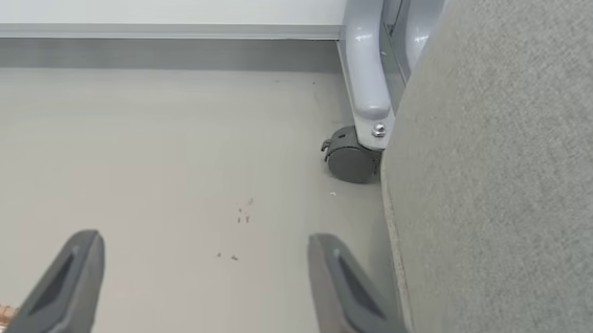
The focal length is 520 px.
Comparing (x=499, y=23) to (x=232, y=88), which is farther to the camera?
(x=232, y=88)

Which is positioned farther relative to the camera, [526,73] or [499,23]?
[499,23]

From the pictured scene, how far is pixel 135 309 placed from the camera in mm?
441

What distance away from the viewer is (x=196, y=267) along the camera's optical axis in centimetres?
48.0

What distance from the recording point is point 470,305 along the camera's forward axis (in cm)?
25.5

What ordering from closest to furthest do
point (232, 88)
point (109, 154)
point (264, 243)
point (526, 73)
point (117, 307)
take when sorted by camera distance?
1. point (526, 73)
2. point (117, 307)
3. point (264, 243)
4. point (109, 154)
5. point (232, 88)

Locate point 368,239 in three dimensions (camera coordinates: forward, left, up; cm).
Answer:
(52.9, -6.8, -7.3)

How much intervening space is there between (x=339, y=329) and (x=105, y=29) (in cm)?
63.4

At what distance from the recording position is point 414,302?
1.070 feet

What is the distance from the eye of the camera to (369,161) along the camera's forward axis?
0.56 m

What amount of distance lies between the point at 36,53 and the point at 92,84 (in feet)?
0.40

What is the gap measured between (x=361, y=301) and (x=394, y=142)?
0.32 m

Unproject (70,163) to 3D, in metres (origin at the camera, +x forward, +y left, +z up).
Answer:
(0.556, 0.257, 0.004)

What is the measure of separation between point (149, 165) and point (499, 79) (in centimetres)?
39.4

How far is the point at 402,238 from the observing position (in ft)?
1.19

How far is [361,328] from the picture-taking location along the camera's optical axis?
8.4cm

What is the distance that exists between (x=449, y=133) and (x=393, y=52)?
342 mm

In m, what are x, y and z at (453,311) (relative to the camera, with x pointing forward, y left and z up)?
(0.271, -0.076, -0.073)

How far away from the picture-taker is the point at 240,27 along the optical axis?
0.65m

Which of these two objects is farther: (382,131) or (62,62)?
(62,62)

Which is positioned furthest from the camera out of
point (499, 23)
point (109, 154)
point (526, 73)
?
point (109, 154)

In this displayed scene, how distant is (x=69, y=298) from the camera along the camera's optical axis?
7.8 cm

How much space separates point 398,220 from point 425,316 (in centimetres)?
8.1
